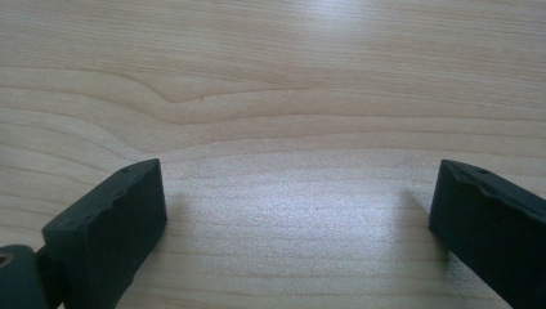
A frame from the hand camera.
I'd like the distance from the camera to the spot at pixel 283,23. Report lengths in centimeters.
14.2 centimeters

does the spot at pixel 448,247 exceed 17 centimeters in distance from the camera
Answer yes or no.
no

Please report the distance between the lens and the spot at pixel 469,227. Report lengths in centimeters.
7.0 centimeters

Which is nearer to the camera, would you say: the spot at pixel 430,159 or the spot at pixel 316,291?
the spot at pixel 316,291

